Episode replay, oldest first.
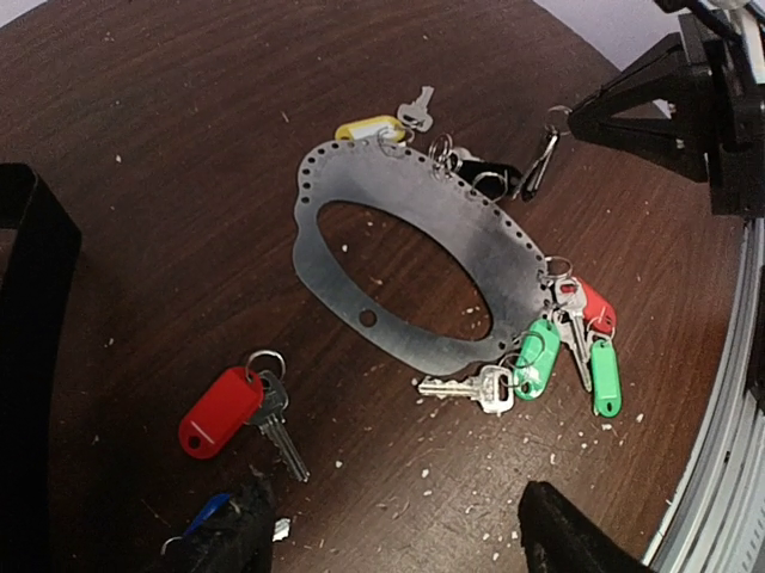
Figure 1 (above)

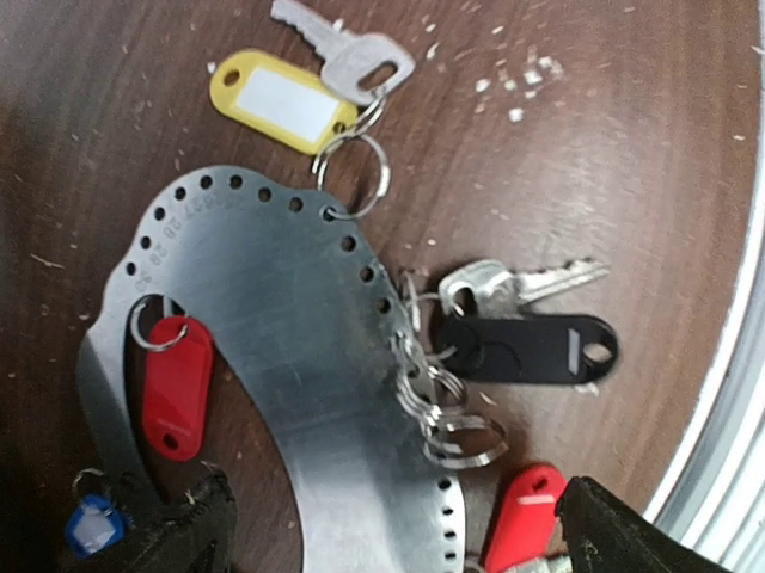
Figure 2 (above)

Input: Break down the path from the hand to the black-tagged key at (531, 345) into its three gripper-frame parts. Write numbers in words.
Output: thirty-four millimetres right, thirty-three millimetres up, twenty-four millimetres forward
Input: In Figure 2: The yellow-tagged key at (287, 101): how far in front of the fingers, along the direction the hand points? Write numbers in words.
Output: fifty-three millimetres
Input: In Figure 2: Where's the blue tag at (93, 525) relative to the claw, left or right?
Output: left
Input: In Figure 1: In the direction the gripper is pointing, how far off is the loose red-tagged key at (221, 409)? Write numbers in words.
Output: sixty-two millimetres
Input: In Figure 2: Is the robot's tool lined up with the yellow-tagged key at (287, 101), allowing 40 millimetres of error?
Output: no
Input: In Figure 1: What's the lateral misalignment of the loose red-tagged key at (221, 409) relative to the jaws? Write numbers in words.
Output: seventy-eight millimetres left
